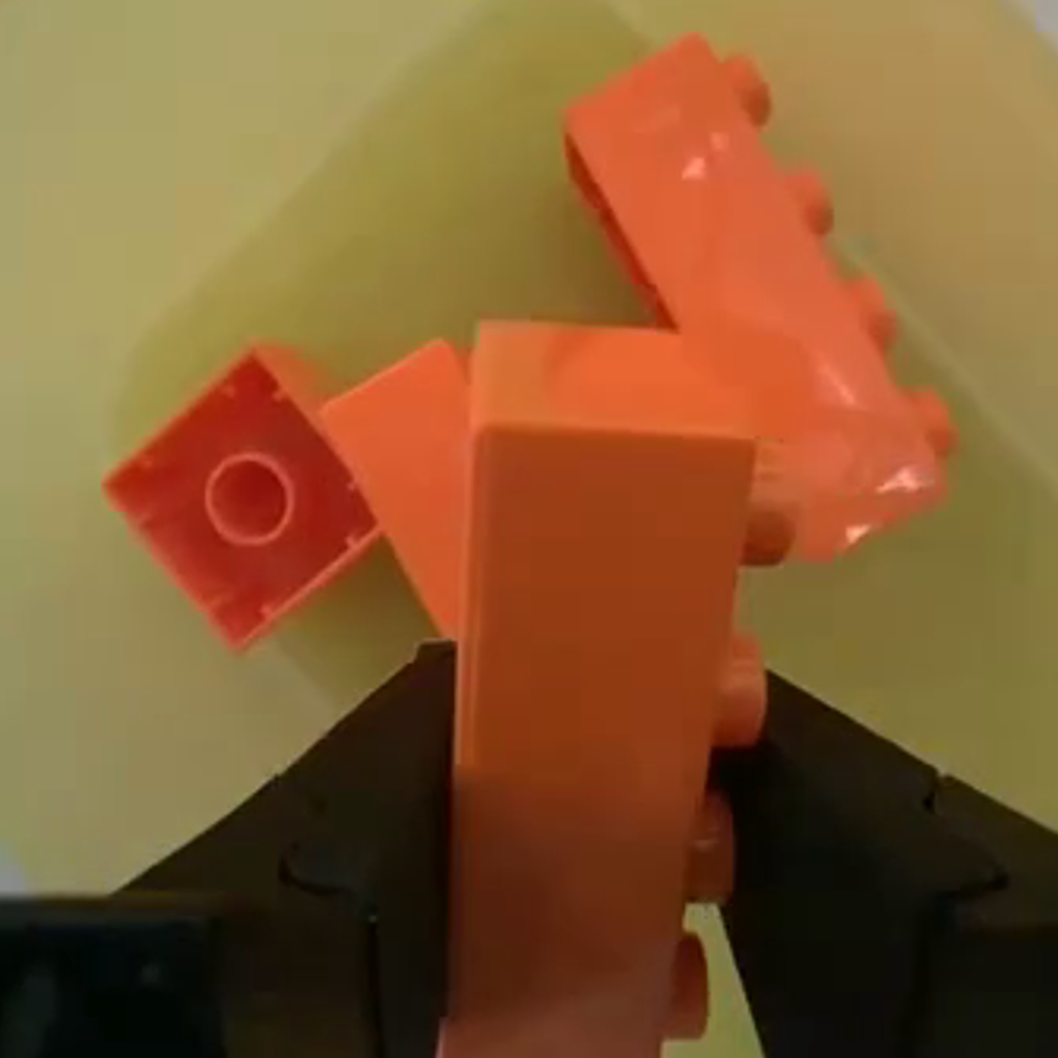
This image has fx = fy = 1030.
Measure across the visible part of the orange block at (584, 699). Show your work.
Physical span ≈ 2.0 cm
Endpoints: (460, 693), (719, 706)
Apparent span = √((719 − 460)² + (706 − 693)²) = 259 px
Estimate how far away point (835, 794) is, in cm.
7.2
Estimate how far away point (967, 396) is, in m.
0.153
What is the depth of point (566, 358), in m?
0.087
